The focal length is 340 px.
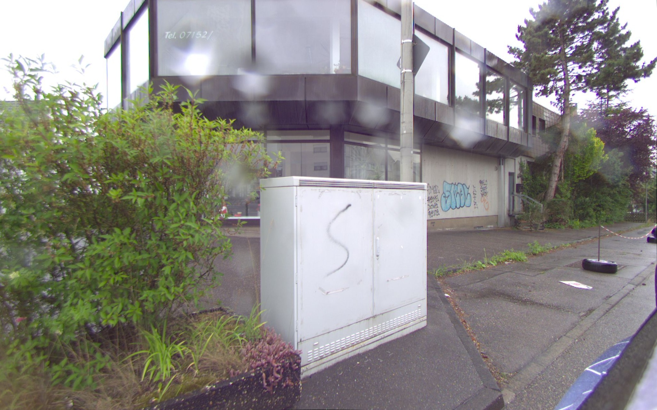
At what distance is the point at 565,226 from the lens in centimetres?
1739

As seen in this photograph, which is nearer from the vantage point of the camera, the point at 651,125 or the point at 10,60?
the point at 10,60

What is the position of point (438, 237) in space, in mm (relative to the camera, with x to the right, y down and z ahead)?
(3724, 1157, 11074)

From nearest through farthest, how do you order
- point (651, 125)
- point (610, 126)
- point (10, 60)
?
point (10, 60), point (651, 125), point (610, 126)

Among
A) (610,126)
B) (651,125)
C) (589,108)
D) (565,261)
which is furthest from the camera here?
(589,108)

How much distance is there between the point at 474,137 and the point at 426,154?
2.08 meters

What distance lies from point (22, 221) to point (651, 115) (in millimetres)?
31978

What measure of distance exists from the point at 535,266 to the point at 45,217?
8609 mm

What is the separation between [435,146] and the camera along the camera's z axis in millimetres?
13930

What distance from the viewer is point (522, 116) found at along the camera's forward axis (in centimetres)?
1763

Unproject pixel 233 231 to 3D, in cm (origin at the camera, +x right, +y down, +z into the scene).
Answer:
(-67, 22, 252)

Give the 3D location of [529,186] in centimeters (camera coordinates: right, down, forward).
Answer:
(1183, -80, 1958)

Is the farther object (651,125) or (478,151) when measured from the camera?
(651,125)

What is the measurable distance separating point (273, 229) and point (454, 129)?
38.0ft

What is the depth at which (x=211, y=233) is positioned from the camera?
2.64 metres

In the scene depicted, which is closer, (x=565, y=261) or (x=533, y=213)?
(x=565, y=261)

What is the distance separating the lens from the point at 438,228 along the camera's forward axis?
554 inches

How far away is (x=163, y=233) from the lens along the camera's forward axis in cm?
922

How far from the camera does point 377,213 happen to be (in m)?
3.15

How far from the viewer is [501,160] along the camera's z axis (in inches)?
708

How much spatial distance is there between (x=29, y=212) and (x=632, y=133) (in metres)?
31.2

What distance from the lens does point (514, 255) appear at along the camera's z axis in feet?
28.2

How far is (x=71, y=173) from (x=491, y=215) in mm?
18371
